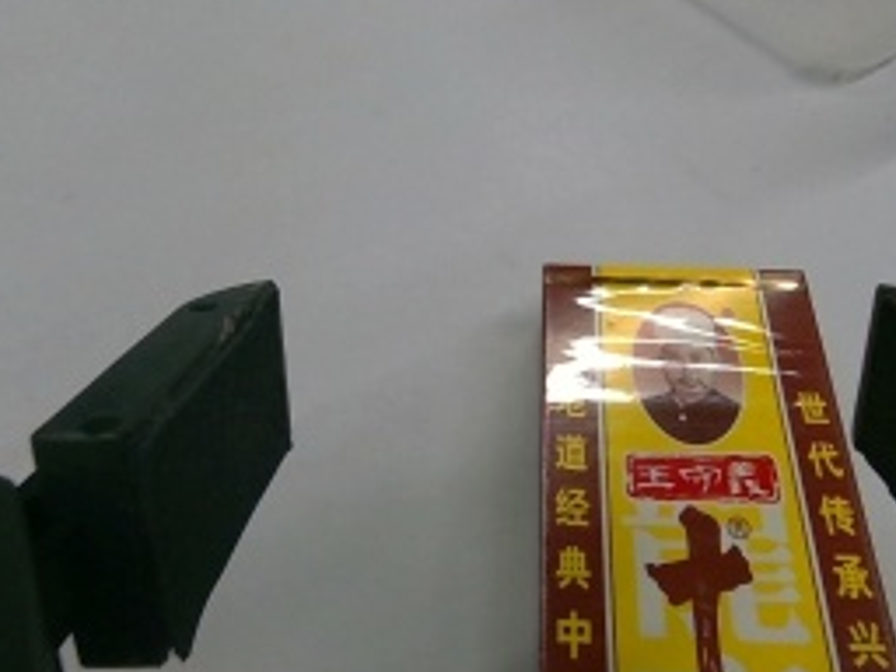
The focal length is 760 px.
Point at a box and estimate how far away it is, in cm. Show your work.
Location: (712, 495)
Edge pixels: (544, 484), (855, 484)
Span in the image = 855 − 544 = 311 px
Actual span ≈ 5.7 cm
Distance = focal length × actual span ÷ span in the image = 760 × 5.7 ÷ 311 = 13.9 cm
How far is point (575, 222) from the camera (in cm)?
21.3
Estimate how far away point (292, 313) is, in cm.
19.5
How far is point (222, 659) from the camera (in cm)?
14.6
